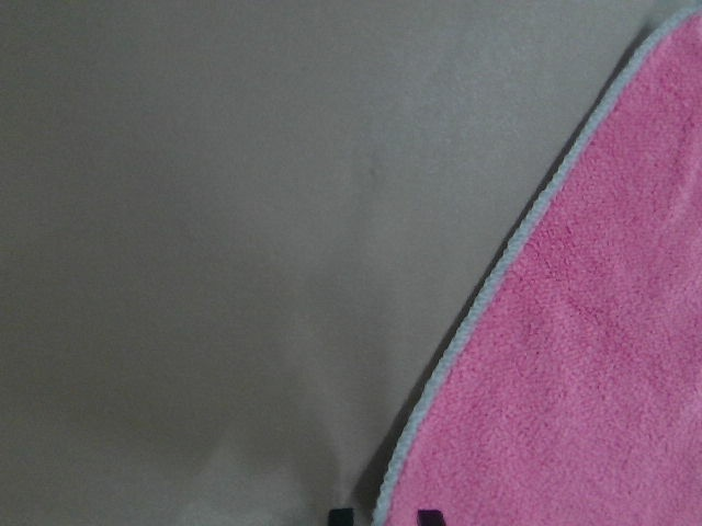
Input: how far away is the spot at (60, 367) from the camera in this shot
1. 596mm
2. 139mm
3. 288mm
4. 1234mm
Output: 2
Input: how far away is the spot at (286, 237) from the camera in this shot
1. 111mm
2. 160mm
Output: 2
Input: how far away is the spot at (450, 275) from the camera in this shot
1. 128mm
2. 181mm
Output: 2
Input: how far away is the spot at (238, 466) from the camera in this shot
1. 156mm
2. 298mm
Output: 1
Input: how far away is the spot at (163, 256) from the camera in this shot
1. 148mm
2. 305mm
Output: 1
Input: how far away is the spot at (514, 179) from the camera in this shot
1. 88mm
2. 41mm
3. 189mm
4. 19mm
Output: 3
